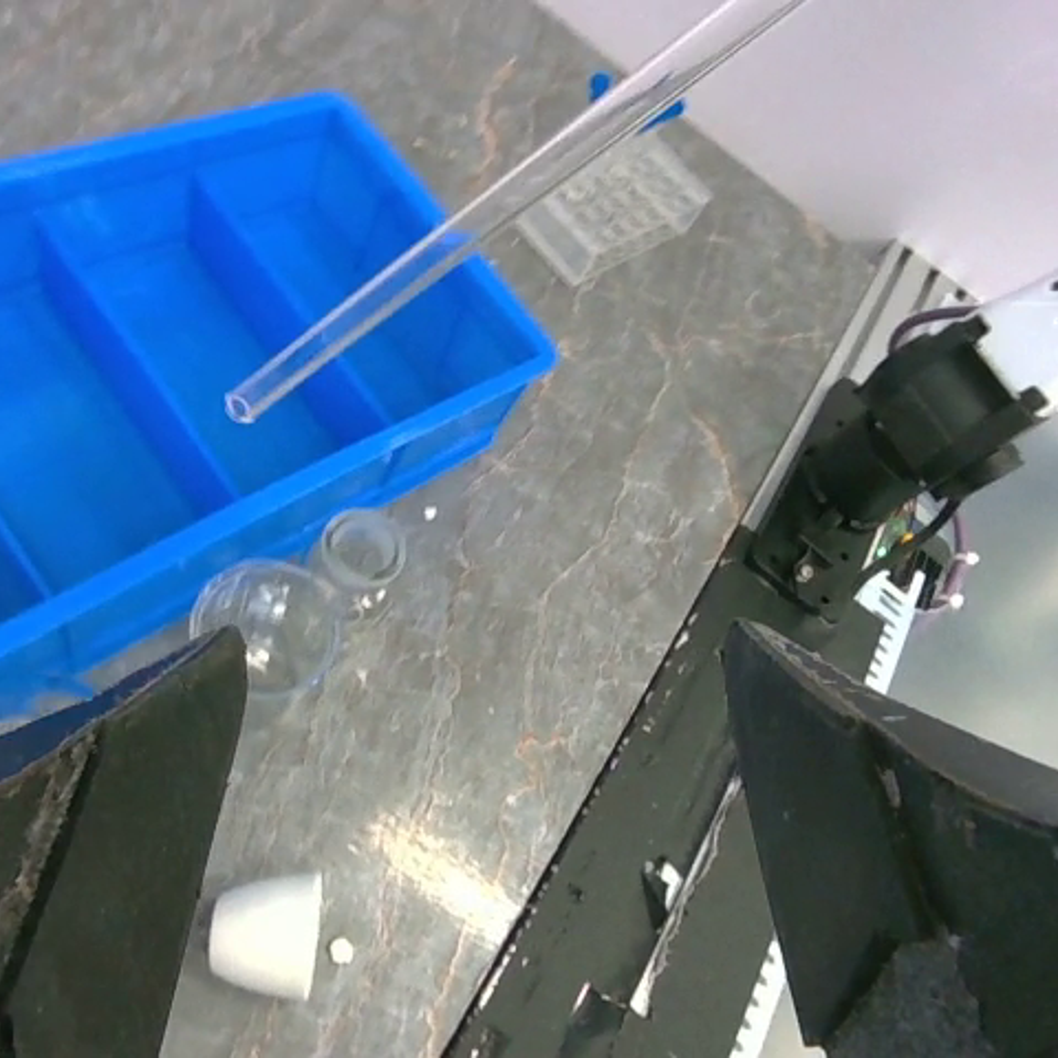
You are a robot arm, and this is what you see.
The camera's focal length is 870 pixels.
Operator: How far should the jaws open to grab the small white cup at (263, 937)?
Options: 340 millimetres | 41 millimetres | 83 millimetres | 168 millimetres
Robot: 41 millimetres
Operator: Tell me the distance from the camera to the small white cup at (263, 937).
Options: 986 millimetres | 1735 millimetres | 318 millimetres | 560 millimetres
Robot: 318 millimetres
